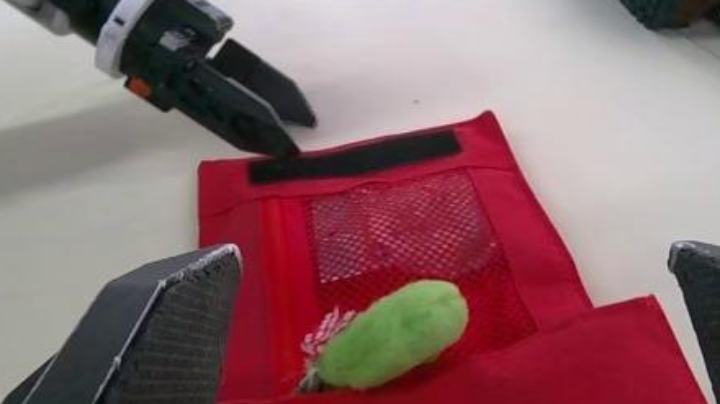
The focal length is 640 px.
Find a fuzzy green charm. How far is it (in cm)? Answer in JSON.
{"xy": [411, 324], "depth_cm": 22.2}
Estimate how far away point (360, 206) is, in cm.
33.9
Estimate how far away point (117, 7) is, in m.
0.333
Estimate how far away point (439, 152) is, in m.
0.371
